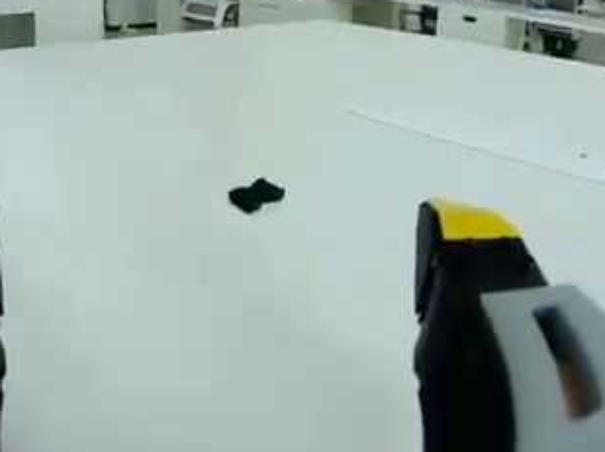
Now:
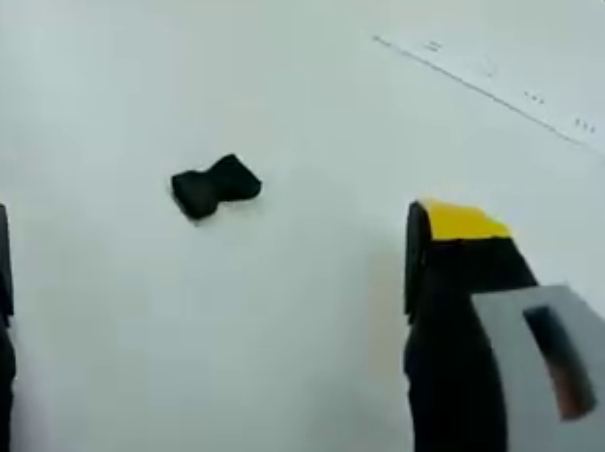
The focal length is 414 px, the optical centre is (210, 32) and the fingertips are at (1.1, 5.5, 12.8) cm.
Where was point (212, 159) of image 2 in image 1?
[250, 181]
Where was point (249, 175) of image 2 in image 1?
[274, 187]
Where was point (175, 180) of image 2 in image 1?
[230, 193]
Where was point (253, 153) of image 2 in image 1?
[273, 179]
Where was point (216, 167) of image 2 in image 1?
[253, 185]
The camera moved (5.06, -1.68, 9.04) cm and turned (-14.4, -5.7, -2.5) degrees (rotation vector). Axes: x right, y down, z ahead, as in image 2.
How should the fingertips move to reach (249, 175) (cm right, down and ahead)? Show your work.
Same point in image 1: (274, 187)
Lens distortion: too large to triangulate
Depth ≈ 14.6 cm
Right of the camera ≈ 1.5 cm
Down from the camera ≈ 5.3 cm
From the fingertips = (right, down, depth) − fingertips = (1.5, 5.3, 14.6) − (1.1, 5.5, 12.8) = (0.4, -0.2, 1.8) cm
Would the fingertips close on that exact spot? no
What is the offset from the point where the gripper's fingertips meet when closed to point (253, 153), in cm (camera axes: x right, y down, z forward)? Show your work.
Same point in image 1: (273, 179)
Lens distortion: too large to triangulate
Depth ≈ 16.8 cm
Right of the camera ≈ 1.8 cm
Down from the camera ≈ 5.1 cm
From the fingertips = (right, down, depth) − fingertips = (1.8, 5.1, 16.8) − (1.1, 5.5, 12.8) = (0.7, -0.4, 4.0) cm
Would the fingertips close on that exact spot? no
